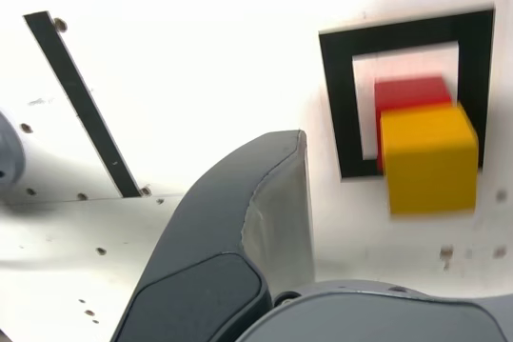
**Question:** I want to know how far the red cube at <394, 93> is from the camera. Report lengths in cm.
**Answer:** 21.0cm

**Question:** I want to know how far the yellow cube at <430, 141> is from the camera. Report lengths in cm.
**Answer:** 16.9cm

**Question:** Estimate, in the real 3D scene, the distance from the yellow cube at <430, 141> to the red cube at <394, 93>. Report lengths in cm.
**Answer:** 5.1cm

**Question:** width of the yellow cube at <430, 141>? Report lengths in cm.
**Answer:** 4.1cm

